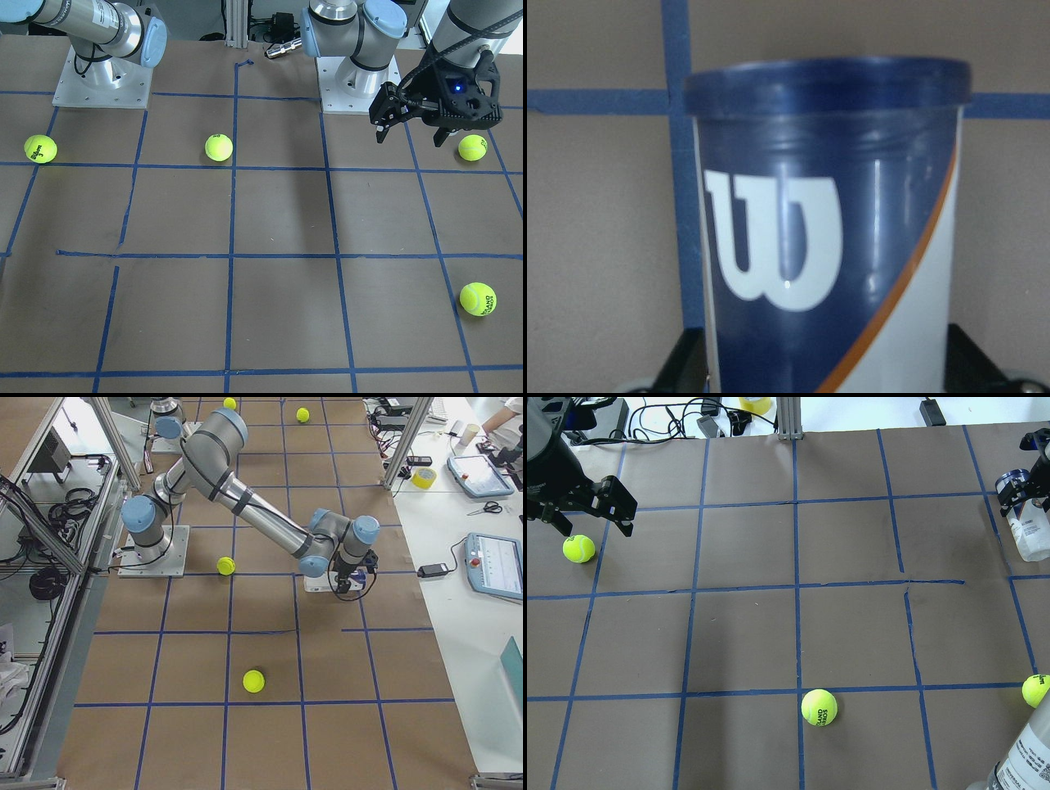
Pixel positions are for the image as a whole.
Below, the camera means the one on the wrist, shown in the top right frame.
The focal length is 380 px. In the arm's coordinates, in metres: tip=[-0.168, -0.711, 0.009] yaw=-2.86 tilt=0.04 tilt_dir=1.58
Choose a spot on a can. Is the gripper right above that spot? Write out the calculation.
Can: at (829, 205)
Going straight down, the gripper lands at: (816, 322)
Gap right in the image: about 0.000 m
Gap up in the image: about 0.067 m
Image right, in the arm's axes = (cos(yaw), sin(yaw)) = (cos(-2.86), sin(-2.86)) = (-0.961, -0.278)
Image up, in the arm's axes = (-sin(yaw), cos(yaw)) = (0.278, -0.961)
Move = gap right * image right + gap up * image up = 0.000 * (-0.961, -0.278) + 0.067 * (0.278, -0.961) = (0.019, -0.064) m
Target = tip + move = (-0.168, -0.711) + (0.019, -0.064) = (-0.149, -0.775) m
Distance to move = sqrt(0.019^2 + (-0.064)^2) = 0.067 m
Lined up (within 0.02 m)? 0.067 >= 0.02, so no
